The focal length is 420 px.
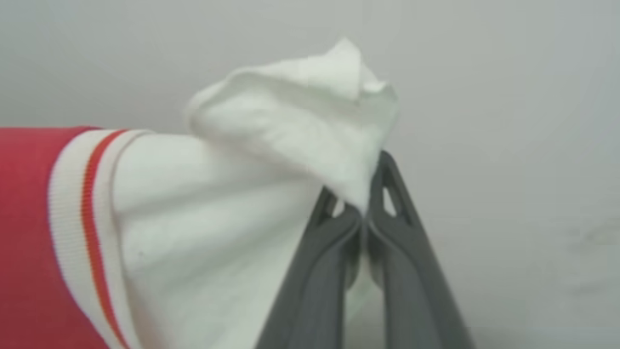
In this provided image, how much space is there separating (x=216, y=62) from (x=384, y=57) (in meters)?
0.166

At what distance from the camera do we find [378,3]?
368mm

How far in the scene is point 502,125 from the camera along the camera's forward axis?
412 millimetres

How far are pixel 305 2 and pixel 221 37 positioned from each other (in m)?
0.089

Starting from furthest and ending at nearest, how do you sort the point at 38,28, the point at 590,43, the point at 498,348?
the point at 498,348
the point at 38,28
the point at 590,43

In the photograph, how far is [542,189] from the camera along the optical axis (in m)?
0.444

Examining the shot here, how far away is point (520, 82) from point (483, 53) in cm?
5.0

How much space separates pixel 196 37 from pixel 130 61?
0.074m

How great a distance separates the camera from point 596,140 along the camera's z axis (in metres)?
0.405

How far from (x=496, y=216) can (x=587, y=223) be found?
0.108 meters

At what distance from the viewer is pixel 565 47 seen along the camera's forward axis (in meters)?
0.363

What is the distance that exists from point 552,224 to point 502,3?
267 millimetres

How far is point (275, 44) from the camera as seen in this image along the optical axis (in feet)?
1.318

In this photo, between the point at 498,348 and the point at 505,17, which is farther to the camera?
the point at 498,348

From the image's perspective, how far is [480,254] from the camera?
50.5 centimetres

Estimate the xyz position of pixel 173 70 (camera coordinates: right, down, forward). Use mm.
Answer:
(-136, -106, 429)

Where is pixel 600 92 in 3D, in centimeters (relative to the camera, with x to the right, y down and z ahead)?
(29.0, -8.1, 37.9)

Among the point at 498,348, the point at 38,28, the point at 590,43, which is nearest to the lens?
the point at 590,43

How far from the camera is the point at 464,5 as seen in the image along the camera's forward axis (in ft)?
1.174

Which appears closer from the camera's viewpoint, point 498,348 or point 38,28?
point 38,28

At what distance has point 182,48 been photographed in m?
0.416

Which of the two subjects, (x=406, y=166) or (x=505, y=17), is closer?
(x=505, y=17)

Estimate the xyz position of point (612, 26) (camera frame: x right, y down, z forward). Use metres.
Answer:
(0.282, -0.137, 0.346)
